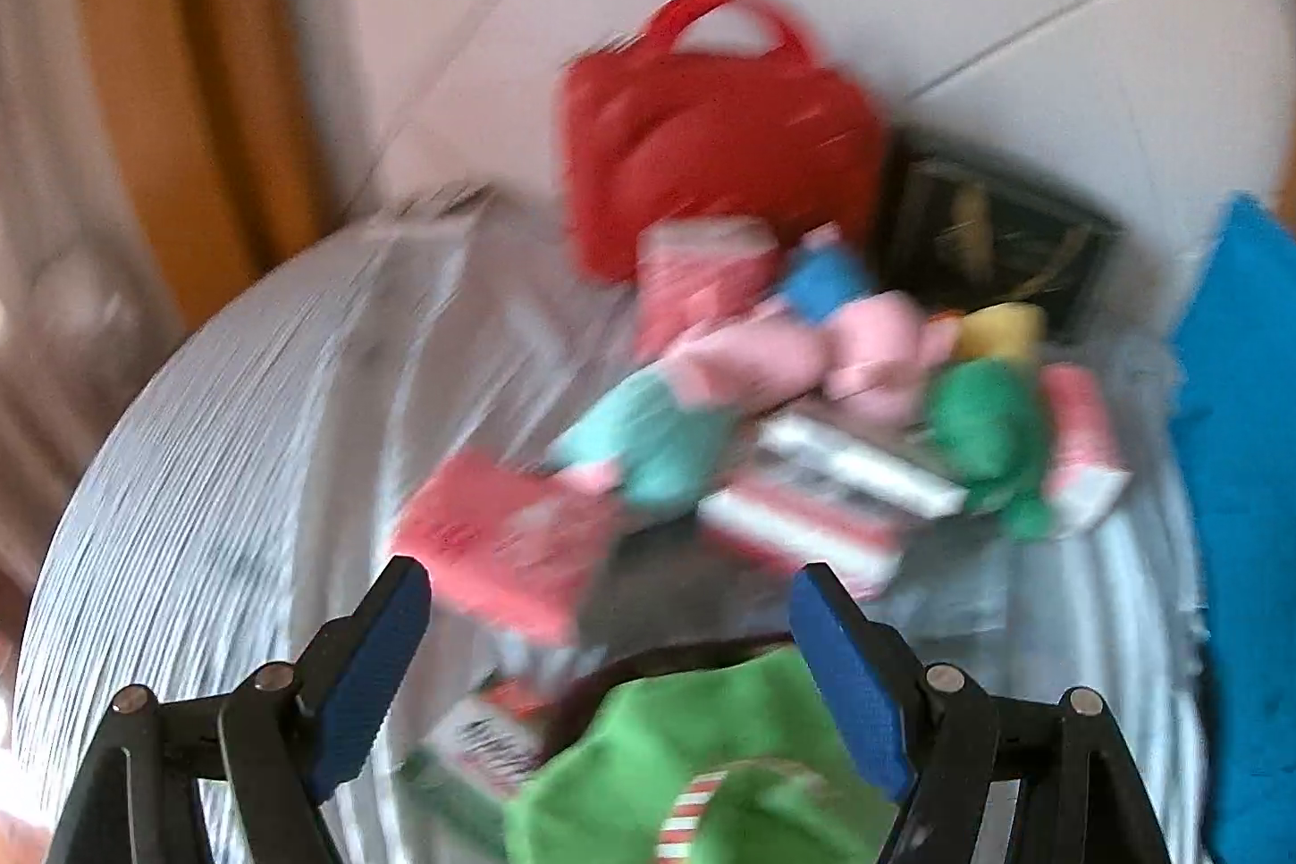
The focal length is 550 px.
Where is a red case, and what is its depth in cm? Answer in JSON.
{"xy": [778, 139], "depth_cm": 38.3}
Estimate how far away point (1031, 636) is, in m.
0.265
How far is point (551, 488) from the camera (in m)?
0.307
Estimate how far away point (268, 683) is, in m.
0.067
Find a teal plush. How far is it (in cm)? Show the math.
Location: (663, 449)
Edge pixels: (592, 408), (714, 474)
Apparent size = √((714 − 592)² + (474 − 408)²) = 139 px
Actual size ≈ 8.3 cm
Depth = focal length × actual size ÷ apparent size = 550 × 8.3 ÷ 139 = 32.8 cm
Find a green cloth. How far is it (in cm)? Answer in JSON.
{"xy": [778, 857], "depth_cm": 16.0}
